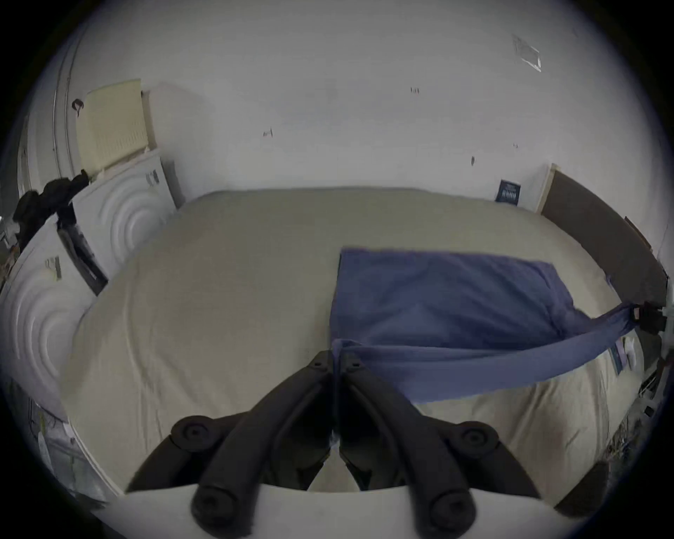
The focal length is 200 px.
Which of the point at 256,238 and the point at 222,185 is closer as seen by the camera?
the point at 256,238

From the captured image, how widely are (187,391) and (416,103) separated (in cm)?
112.4

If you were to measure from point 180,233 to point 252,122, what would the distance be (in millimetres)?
581

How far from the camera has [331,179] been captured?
0.868 meters

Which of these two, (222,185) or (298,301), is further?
(222,185)

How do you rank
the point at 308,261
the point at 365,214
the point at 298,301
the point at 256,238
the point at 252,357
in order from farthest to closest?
the point at 365,214
the point at 256,238
the point at 308,261
the point at 298,301
the point at 252,357

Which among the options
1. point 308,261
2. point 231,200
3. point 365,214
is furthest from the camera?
point 231,200

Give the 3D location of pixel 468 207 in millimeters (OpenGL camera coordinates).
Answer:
(544, 264, -690)

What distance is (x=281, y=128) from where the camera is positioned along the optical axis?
71.1 centimetres

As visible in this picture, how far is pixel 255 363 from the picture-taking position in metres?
0.249

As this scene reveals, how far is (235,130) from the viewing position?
2.300ft

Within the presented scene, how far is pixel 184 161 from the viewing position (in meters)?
0.775

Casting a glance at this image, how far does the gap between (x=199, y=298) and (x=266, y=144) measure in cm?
76.1

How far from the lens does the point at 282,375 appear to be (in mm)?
237

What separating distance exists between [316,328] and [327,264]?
0.155 m

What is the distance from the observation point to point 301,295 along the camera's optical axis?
34.5 centimetres

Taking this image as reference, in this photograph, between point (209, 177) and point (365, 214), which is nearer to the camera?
point (365, 214)

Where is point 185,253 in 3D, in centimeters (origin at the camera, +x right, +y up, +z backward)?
(-43.0, 4.7, -45.7)

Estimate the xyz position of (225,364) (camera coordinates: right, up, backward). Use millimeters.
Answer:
(-165, -139, -244)

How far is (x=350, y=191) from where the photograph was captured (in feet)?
2.575

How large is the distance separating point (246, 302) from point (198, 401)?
19.1cm

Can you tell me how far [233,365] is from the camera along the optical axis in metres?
0.244

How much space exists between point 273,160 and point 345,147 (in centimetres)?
33.9
